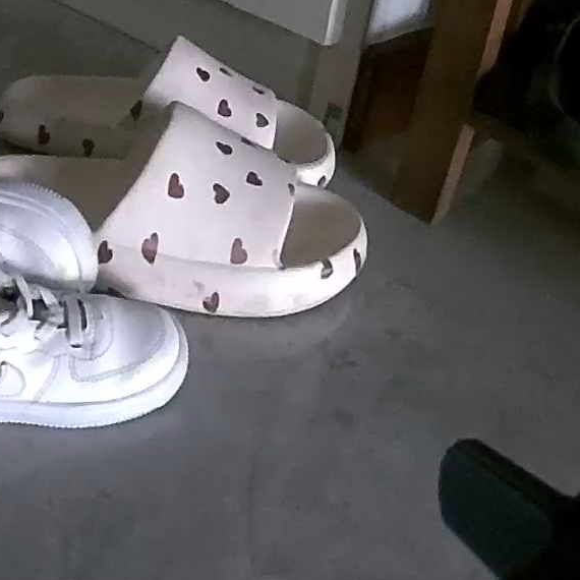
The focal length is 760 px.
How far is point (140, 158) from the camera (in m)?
0.409
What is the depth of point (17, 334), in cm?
31.6
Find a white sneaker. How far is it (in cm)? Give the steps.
Position in the image: (36, 354)
Opposite edges: (32, 424), (39, 286)
Apparent span = √((39 − 32)² + (424 − 286)²) = 138 px
Physical span ≈ 6.3 cm
Distance from the camera = focal length × physical span / apparent span = 760 × 6.3 / 138 = 34.7 cm
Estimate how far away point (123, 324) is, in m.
0.345
